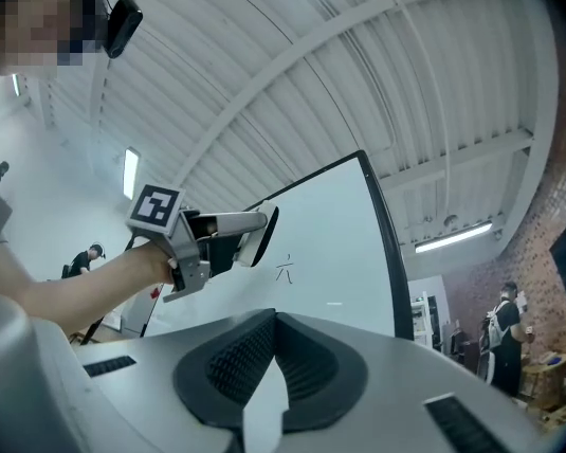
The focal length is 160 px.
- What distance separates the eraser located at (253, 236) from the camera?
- 24.6 centimetres
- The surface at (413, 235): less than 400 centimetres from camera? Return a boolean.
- true
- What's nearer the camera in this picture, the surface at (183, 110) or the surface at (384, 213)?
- the surface at (384, 213)
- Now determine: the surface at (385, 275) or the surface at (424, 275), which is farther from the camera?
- the surface at (424, 275)
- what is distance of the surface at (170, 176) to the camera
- 192.1 centimetres
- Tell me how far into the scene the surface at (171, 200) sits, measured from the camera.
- 17.7 centimetres
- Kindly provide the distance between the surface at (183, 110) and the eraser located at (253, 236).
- 179.3 centimetres
